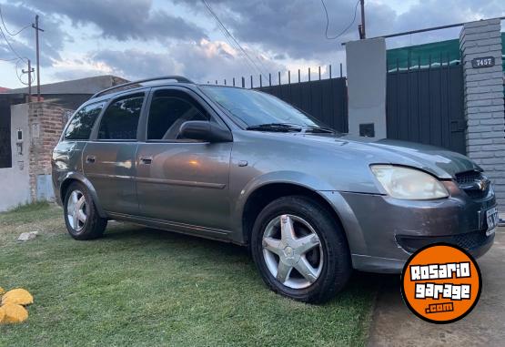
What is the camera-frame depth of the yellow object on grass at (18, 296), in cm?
293.4
